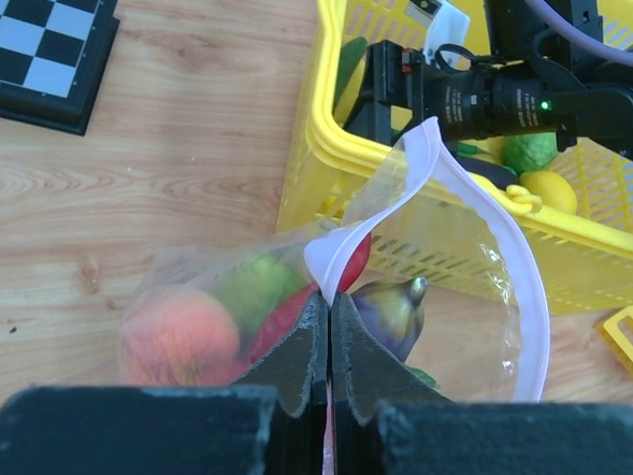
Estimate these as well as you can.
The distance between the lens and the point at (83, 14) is forty-eight centimetres.
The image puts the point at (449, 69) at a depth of forty centimetres.
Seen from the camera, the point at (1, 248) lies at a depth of forty-one centimetres.
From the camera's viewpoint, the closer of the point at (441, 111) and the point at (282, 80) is the point at (441, 111).
